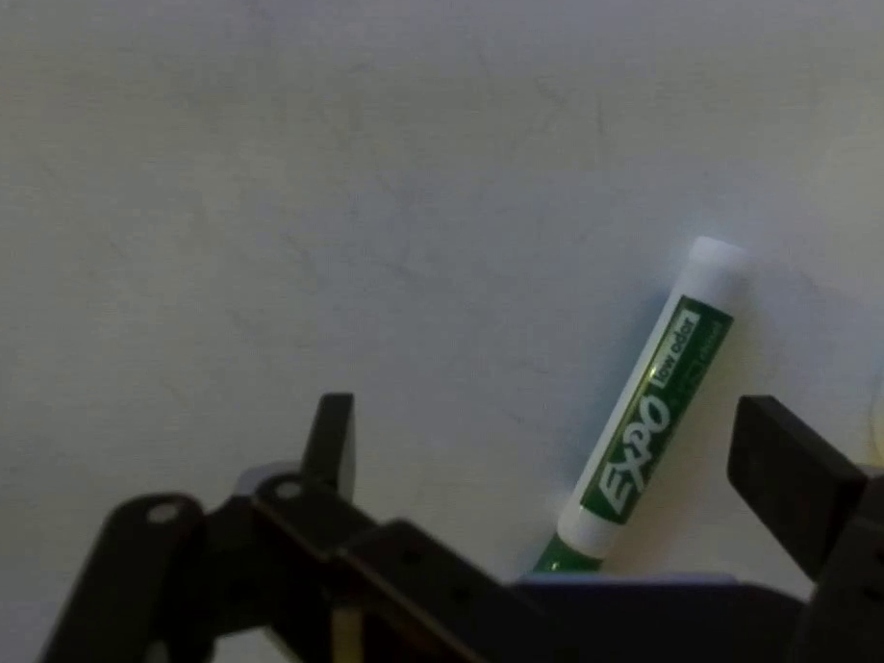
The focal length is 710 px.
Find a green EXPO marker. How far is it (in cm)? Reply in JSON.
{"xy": [711, 284], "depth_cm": 19.7}
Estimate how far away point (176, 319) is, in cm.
21.2
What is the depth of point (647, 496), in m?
0.210
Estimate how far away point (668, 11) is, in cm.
19.2
